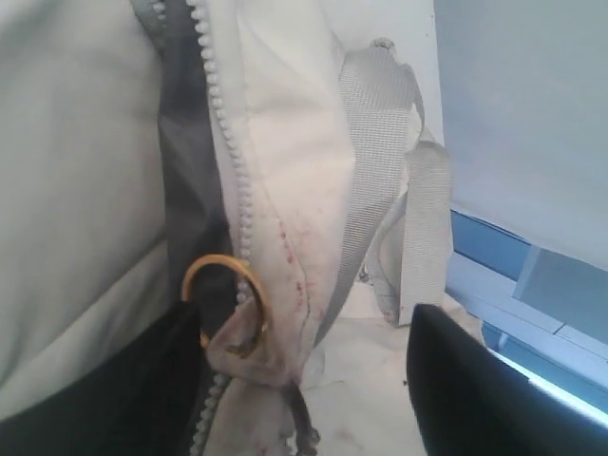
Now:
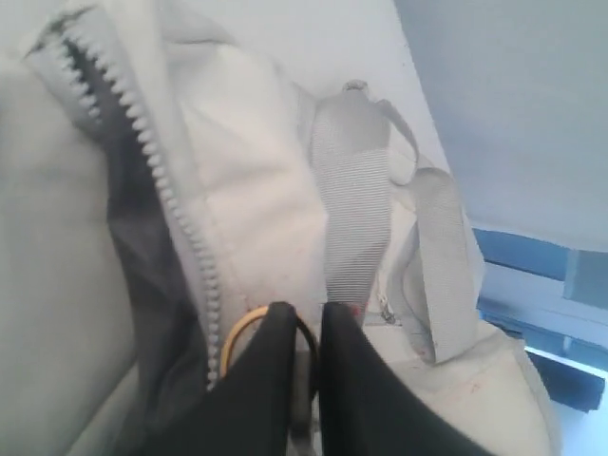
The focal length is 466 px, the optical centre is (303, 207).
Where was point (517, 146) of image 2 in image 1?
[513, 141]
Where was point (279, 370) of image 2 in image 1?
on the gripper
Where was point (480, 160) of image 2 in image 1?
[474, 147]
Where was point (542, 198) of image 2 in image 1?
[523, 196]
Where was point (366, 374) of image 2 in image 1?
on the gripper
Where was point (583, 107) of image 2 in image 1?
[586, 115]
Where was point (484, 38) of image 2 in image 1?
[513, 26]
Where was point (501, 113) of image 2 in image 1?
[507, 105]
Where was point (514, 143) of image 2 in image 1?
[511, 137]
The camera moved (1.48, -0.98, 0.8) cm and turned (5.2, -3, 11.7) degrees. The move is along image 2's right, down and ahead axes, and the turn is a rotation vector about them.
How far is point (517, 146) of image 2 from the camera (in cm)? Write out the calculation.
Match in image 1: (513, 141)
Lens distortion: small
With the camera's turn undone = (513, 141) rotated by (-5.2, 3, -11.7) degrees = (526, 138)
Shift in x = 526 − 517 = 9 px, too small to triangulate
Depth ≈ 52.8 cm
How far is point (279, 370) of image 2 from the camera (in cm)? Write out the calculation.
Match in image 1: it moves with the camera, so can't triangulate
Depth ≈ 8.4 cm
